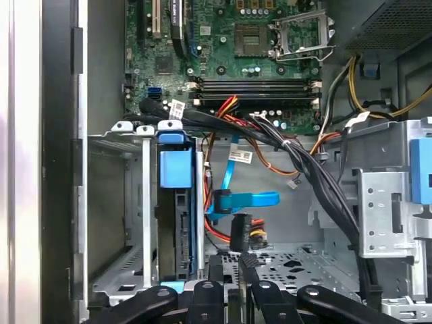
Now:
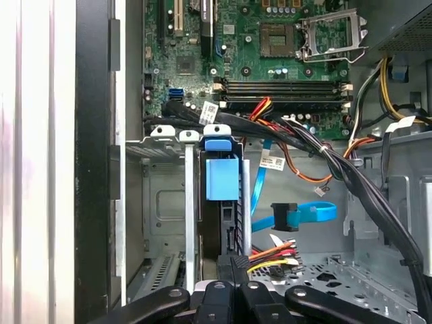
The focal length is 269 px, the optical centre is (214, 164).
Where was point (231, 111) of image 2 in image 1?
[206, 108]
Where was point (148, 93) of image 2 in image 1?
[128, 92]
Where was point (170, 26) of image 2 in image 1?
[149, 29]
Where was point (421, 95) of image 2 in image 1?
[392, 92]
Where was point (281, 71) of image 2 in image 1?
[254, 69]
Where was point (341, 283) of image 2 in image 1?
[304, 269]
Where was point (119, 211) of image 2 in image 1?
[82, 196]
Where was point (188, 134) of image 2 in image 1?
[145, 129]
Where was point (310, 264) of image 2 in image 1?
[282, 253]
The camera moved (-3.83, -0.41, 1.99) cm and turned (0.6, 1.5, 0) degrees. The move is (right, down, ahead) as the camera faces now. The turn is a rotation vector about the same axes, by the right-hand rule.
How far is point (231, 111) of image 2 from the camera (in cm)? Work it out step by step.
In image 1: (206, 108)
Lens distortion: small
Corrected for the turn = (206, 108) rotated by (-0.6, -1.5, 0) degrees = (199, 111)
Parallax in x = 199 - 231 = -32 px
Pixels from centre = 199 - 214 = -15 px
Depth = (focal length · move right - pixels from centre · move ahead) / parallax = (269 · (-3.83) - (-15) · 1.99) / (-32) = (-1030.27 - (-29.85)) / (-32) = -1000.42 / (-32) = 31.3 cm
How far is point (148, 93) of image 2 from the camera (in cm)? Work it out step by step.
In image 1: (128, 92)
Lens distortion: small
Corrected for the turn = (128, 92) rotated by (-0.6, -1.5, 0) degrees = (120, 94)
Parallax in x = 120 - 148 = -28 px
Pixels from centre = 120 - 214 = -94 px
Depth = (focal length · move right - pixels from centre · move ahead) / parallax = (269 · (-3.83) - (-94) · 1.99) / (-28) = (-1030.27 - (-187.06)) / (-28) = -843.21 / (-28) = 30.1 cm
